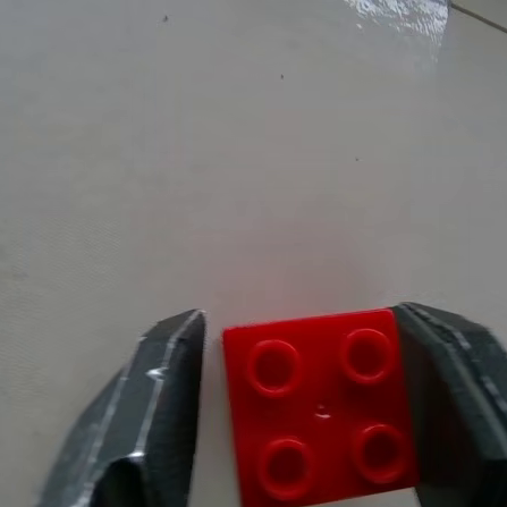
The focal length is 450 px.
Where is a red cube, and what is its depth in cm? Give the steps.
Location: (321, 410)
Edge pixels: (308, 317), (332, 502)
Size in pixels = √((332 − 308)² + (502 − 317)²) = 187 px
True size ≈ 3.5 cm
Distance = focal length × true size ÷ size in pixels = 450 × 3.5 ÷ 187 = 8.4 cm
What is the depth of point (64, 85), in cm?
11.9
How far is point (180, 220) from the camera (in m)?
0.113
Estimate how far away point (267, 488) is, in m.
0.082
